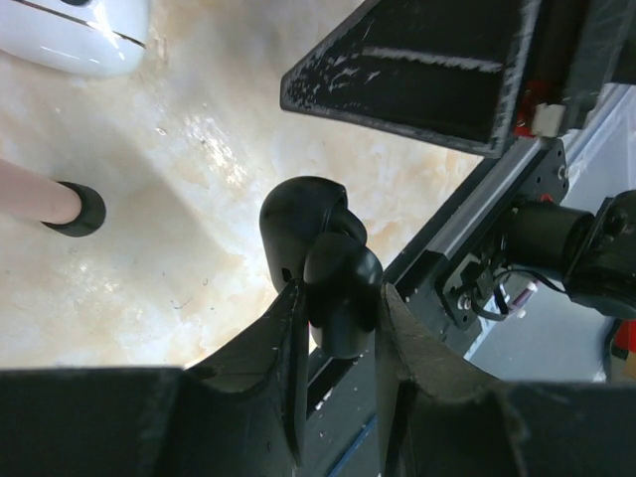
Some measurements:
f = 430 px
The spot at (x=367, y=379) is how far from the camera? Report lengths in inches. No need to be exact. 13 inches
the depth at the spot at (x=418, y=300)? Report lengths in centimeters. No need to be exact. 33 centimeters
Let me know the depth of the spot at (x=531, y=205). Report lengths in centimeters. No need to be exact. 36 centimeters
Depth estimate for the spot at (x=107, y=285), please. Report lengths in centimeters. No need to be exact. 19 centimeters
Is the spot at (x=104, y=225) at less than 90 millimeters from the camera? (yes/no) no
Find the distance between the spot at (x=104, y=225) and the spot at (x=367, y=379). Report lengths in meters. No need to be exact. 0.22 meters
